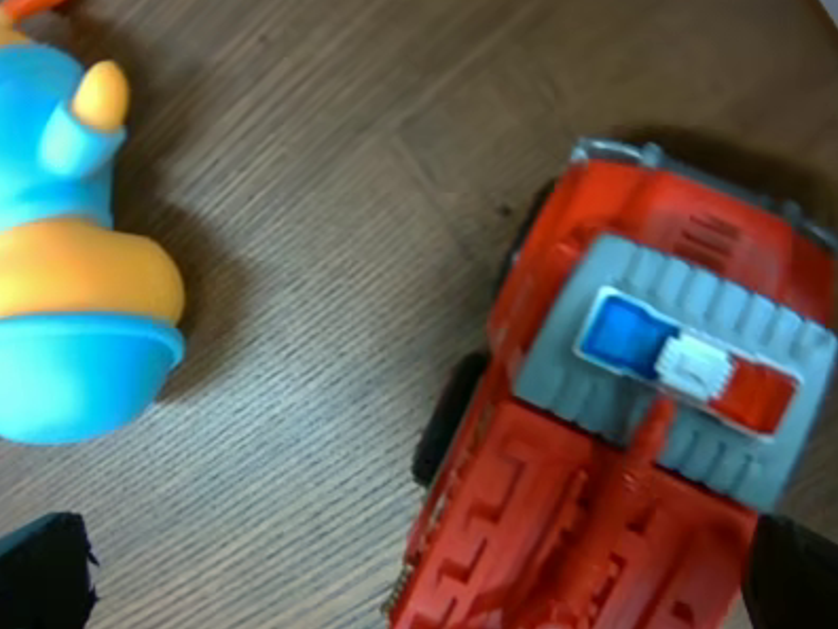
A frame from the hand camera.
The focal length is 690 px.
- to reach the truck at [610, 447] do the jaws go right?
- Yes.
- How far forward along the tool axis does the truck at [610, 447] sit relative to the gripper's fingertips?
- 1.0 cm.
